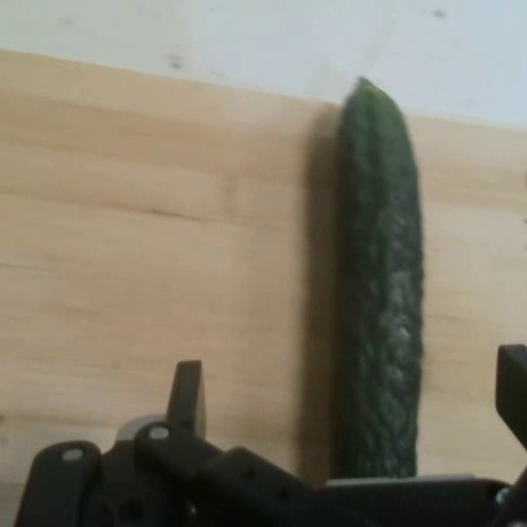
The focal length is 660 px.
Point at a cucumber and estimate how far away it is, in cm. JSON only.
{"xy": [381, 269], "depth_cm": 26.1}
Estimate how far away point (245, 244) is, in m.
0.290
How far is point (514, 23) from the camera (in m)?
0.360
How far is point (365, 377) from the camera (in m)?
0.250
